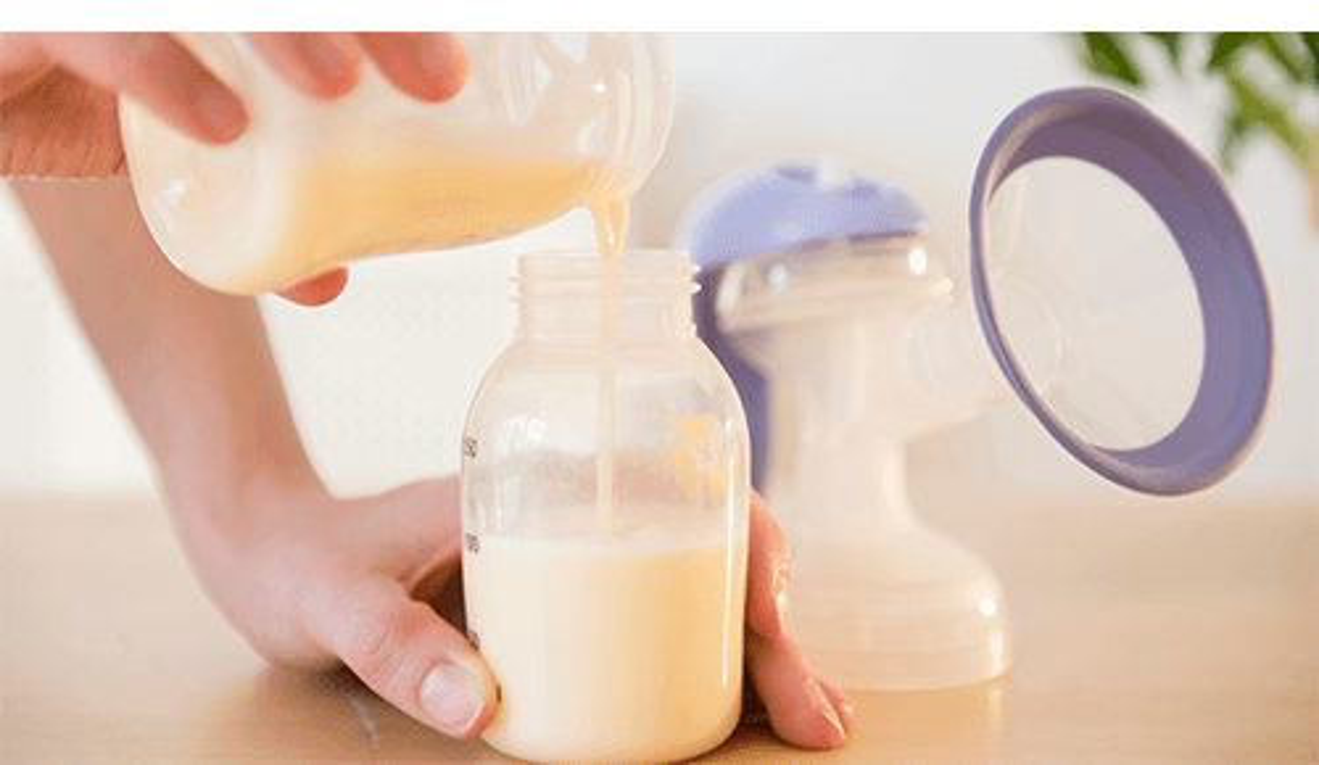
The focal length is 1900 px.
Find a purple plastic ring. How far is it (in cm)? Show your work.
Position in the image: (1204, 257)
Edge pixels: (1072, 93), (1225, 473)
Span in pixels = sqrt((1225 - 1072)^2 + (473 - 93)^2) = 410 px
True span: about 9.0 cm
Depth = focal length * true span / span in pixels = 1900 * 9.0 / 410 = 41.7 cm
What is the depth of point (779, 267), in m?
0.46
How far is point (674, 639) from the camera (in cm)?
37.5
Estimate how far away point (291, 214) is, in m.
0.35
